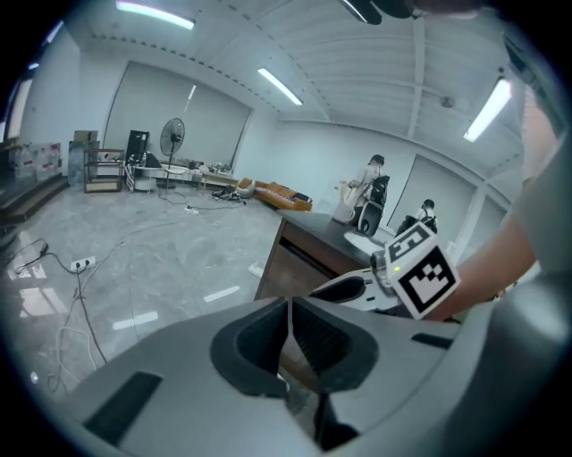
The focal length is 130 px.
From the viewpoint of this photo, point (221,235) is 1.56 meters away.
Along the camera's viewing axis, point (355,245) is 0.38 meters out.
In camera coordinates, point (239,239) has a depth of 1.65 meters.
